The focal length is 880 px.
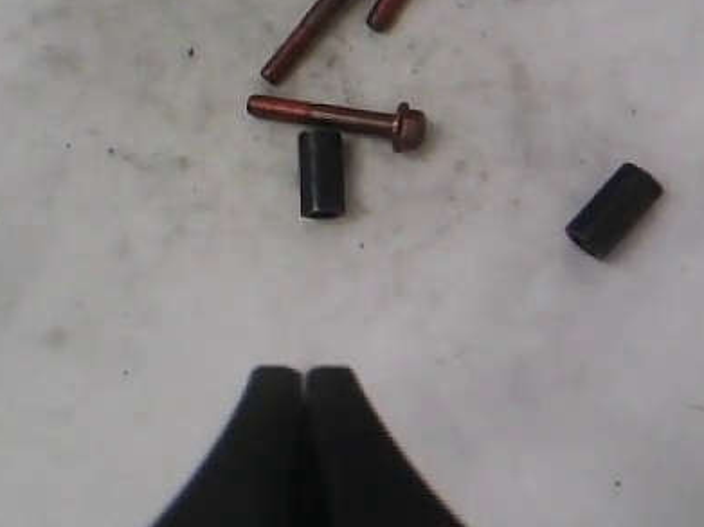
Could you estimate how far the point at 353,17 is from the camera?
36.3 cm

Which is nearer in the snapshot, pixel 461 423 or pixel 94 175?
pixel 461 423

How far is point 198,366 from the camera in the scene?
35.6 cm

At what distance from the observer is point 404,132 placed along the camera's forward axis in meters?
0.34

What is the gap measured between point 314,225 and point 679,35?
0.16 metres

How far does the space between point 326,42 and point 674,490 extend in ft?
0.70

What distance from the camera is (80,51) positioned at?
380 millimetres

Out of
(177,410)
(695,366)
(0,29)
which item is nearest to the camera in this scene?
(695,366)

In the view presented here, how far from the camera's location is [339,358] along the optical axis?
0.35 meters

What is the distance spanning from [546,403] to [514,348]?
0.02 metres

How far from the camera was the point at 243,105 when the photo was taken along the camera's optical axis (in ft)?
1.20

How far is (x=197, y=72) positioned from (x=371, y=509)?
313mm

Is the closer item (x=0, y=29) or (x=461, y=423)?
(x=461, y=423)

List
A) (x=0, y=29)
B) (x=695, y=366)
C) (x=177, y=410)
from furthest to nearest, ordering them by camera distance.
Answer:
(x=0, y=29) → (x=177, y=410) → (x=695, y=366)

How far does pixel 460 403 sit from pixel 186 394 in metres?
0.11

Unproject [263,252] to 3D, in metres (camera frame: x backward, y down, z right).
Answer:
(-0.357, -0.004, -0.036)

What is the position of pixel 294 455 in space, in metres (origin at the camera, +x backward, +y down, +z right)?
(-0.097, 0.021, -0.006)

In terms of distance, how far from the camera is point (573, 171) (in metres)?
0.34

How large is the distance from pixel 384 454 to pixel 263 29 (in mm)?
302

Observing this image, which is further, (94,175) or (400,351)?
(94,175)

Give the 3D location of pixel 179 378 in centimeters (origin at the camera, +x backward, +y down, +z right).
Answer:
(-35.6, 4.6, -6.9)

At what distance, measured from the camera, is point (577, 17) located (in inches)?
13.72

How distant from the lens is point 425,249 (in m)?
0.35
